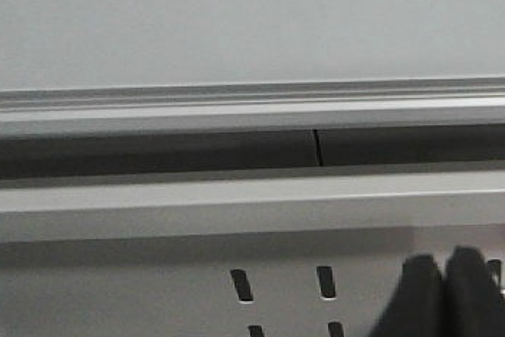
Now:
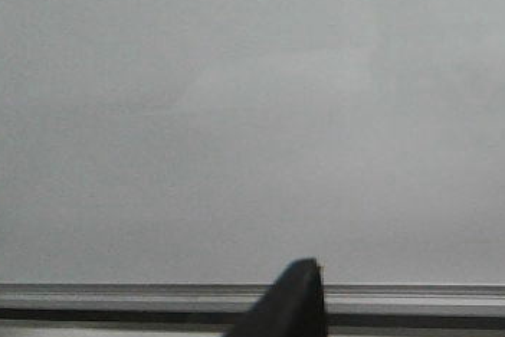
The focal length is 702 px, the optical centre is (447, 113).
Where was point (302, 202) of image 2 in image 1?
out of view
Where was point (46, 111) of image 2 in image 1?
out of view
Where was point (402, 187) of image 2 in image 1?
out of view
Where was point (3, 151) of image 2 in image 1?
out of view
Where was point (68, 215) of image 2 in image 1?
out of view
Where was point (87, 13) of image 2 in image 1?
out of view
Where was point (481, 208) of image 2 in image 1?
out of view
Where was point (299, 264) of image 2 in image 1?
on the gripper
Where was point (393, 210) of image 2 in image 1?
out of view
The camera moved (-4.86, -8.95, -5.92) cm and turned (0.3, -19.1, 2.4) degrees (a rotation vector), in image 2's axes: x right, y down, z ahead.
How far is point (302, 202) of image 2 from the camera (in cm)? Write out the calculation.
Match in image 1: out of view, so can't triangulate
Depth ≈ 34.1 cm
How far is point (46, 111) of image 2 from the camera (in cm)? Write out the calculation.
Match in image 1: out of view, so can't triangulate
Depth ≈ 33.9 cm
